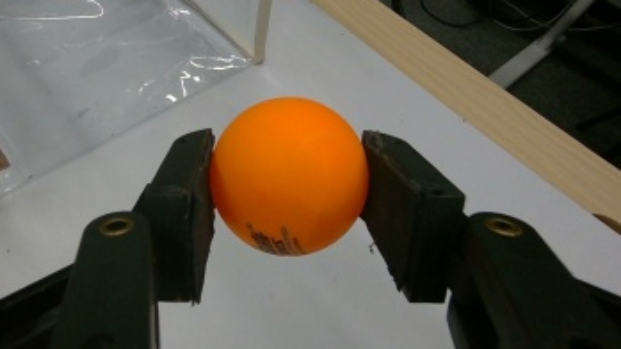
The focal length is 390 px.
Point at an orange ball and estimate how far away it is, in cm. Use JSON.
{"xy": [289, 175], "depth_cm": 7.1}
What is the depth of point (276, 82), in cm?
35.1
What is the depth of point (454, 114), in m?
0.352
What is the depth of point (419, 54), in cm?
42.5
